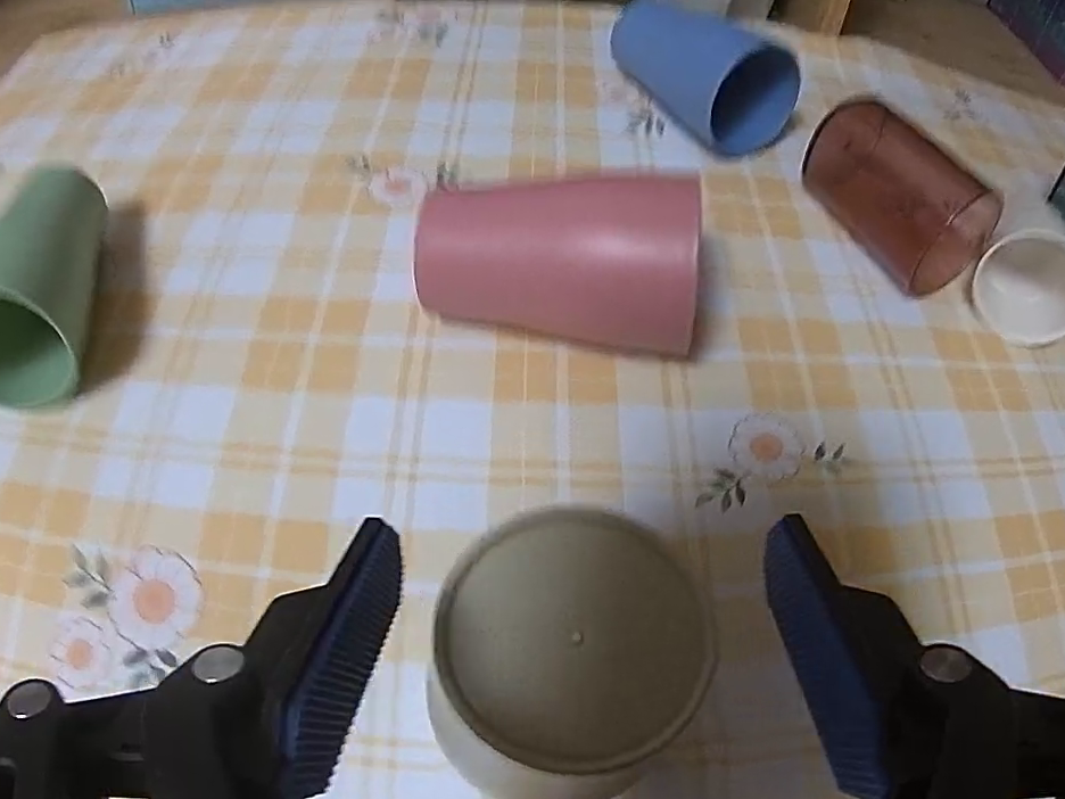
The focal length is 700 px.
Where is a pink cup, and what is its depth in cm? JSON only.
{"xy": [593, 258], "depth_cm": 24.4}
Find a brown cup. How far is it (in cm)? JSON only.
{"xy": [922, 216], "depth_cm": 29.5}
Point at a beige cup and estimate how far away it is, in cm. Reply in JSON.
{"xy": [574, 643], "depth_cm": 11.8}
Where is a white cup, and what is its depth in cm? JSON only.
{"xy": [1035, 283], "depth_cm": 30.7}
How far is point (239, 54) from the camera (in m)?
0.414
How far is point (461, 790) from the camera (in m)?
0.181
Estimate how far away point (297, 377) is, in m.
0.266
